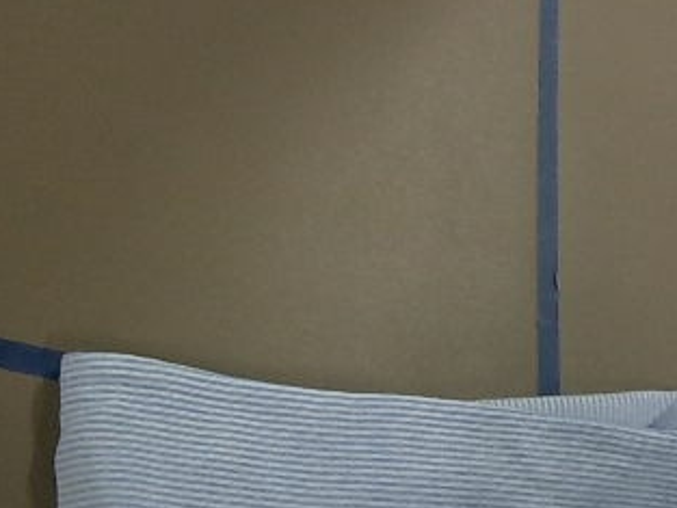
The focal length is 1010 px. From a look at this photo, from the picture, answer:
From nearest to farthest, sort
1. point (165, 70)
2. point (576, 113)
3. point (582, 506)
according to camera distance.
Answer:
point (582, 506)
point (165, 70)
point (576, 113)

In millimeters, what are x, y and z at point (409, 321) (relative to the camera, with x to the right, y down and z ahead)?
(27, 26, 382)

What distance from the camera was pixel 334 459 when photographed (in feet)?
1.115

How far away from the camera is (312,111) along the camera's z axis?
1.332 feet

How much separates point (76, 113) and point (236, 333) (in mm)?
99

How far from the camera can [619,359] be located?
411 millimetres

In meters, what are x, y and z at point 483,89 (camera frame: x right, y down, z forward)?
(0.063, -0.071, 0.444)

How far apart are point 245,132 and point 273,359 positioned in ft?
0.302

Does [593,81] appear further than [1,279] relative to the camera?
Yes

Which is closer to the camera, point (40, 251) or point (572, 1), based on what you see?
point (40, 251)

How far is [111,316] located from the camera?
1.116 ft

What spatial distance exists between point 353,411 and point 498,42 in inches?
7.74

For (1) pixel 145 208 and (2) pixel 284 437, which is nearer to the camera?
(2) pixel 284 437

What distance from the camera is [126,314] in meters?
0.342

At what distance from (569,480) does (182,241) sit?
0.542ft

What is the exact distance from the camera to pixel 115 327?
33.9 cm

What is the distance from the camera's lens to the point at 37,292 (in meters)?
0.335

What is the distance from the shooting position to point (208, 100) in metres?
0.390

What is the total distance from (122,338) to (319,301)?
0.075 metres

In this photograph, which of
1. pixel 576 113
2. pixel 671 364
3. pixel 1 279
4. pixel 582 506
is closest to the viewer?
pixel 1 279

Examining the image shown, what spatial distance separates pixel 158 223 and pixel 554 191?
17.4 centimetres

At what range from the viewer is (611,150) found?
0.457 meters

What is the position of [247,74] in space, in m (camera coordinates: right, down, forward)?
(-0.036, -0.070, 0.402)
